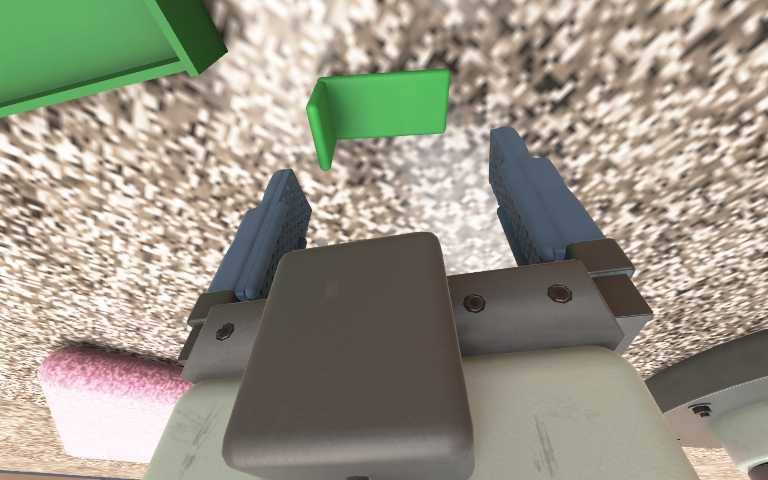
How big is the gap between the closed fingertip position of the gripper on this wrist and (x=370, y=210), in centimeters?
7.7

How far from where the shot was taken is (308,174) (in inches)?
8.14

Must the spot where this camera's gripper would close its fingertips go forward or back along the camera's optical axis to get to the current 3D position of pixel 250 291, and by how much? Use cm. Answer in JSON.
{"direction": "back", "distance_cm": 5.4}

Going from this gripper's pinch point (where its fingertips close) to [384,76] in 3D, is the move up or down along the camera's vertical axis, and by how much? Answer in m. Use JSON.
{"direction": "up", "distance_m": 0.051}

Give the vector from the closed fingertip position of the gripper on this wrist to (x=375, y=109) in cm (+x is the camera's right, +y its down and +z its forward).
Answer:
(-0.9, -3.9, 1.6)

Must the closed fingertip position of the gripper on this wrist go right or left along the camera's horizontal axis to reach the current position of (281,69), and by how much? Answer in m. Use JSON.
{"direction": "left", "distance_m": 0.057}

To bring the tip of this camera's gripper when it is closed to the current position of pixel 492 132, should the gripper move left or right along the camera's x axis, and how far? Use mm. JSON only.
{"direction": "right", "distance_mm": 44}

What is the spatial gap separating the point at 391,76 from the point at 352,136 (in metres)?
0.040

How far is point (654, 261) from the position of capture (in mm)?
271

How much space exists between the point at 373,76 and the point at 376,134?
3.1cm

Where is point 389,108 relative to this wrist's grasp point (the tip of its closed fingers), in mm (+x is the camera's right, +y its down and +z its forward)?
(-1, -39, 16)

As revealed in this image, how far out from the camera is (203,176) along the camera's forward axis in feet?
0.681

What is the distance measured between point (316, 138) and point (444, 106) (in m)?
0.074

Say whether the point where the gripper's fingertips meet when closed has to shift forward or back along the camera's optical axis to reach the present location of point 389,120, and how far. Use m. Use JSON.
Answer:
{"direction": "forward", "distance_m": 0.021}

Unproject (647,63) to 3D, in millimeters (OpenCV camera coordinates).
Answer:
(136, -91, 159)

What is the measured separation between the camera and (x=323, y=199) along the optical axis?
0.222 metres

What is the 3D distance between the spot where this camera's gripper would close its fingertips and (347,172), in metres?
0.059

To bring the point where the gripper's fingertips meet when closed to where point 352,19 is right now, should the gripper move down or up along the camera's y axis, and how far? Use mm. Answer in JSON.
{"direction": "up", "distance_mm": 71}

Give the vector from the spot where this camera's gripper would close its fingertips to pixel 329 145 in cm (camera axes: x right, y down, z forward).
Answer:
(-3.2, -1.5, 0.4)

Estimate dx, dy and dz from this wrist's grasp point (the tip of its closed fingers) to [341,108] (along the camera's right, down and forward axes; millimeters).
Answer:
(-27, -39, 16)
